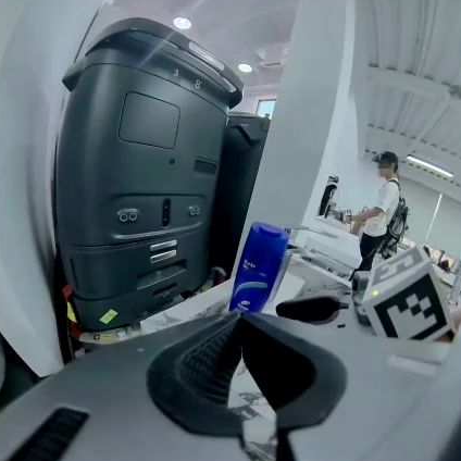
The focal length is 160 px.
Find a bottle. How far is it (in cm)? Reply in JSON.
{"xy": [258, 268], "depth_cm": 20.3}
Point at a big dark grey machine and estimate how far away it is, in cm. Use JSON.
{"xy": [139, 173], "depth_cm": 37.1}
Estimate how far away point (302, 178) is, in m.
0.542
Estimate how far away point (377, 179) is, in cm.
392.6
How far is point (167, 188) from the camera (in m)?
0.454
